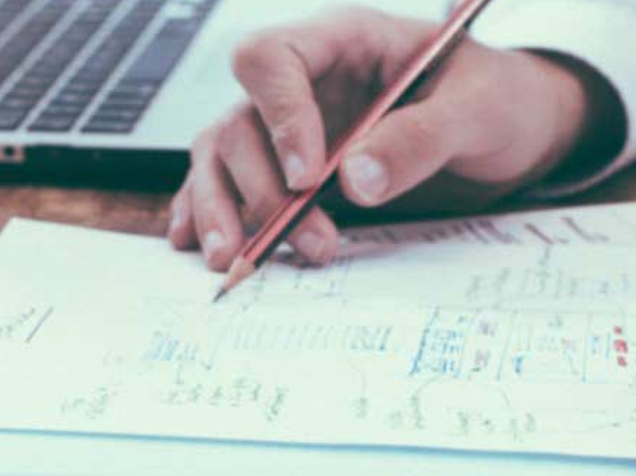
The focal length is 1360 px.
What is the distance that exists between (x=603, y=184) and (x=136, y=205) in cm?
25

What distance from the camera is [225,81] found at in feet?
2.60

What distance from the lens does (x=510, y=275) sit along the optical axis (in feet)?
1.97

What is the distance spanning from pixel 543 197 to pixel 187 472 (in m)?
0.32

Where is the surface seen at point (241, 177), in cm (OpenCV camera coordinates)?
(-4, -3, 64)

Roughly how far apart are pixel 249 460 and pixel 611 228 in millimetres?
269

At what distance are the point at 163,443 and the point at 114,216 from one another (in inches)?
9.3

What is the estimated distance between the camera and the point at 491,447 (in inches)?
18.3

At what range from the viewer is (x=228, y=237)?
60 cm

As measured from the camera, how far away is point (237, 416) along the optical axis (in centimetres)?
48

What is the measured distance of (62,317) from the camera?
554mm

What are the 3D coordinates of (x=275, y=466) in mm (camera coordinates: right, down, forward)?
(-15, 77, 459)

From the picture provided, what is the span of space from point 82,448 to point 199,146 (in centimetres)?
23

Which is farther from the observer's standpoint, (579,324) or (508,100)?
(508,100)

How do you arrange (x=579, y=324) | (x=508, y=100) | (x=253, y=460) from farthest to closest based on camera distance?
(x=508, y=100)
(x=579, y=324)
(x=253, y=460)

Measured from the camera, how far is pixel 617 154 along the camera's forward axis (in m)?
0.73

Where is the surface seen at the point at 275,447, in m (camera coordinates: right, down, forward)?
(-0.01, 0.07, 0.47)

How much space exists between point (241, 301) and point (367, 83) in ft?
0.59

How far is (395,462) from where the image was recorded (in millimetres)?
459

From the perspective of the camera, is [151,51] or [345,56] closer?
[345,56]

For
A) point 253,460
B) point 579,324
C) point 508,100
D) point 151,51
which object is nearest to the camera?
point 253,460

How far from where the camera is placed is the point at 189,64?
0.83m

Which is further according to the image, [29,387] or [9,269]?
[9,269]
